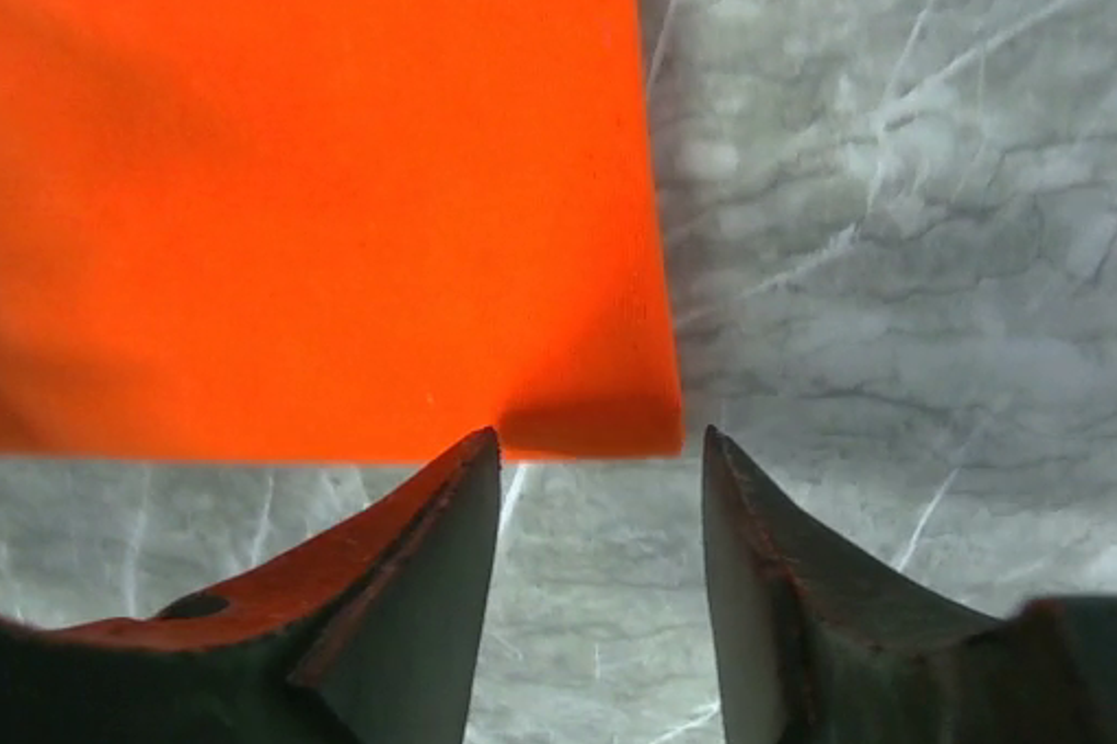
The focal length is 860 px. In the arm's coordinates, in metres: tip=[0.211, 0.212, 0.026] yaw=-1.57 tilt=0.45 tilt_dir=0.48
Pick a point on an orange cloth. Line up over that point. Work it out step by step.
Orange cloth: at (283, 158)
Going straight down, the gripper lands at: (617, 416)
Gap right in the picture: about -0.055 m
Gap up in the picture: about 0.048 m
Picture right, in the arm's axes = (cos(yaw), sin(yaw)) = (cos(-1.57), sin(-1.57)) = (0.001, -1.000)
Picture up, in the arm's axes = (-sin(yaw), cos(yaw)) = (1.000, 0.001)
Move = gap right * picture right + gap up * picture up = -0.055 * (0.001, -1.000) + 0.048 * (1.000, 0.001) = (0.048, 0.055) m
Goal = tip + move = (0.211, 0.212) + (0.048, 0.055) = (0.259, 0.267) m
Distance to move = sqrt(0.048^2 + 0.055^2) = 0.073 m
Lined up before moving (within 0.02 m)? 0.073 >= 0.02, so no
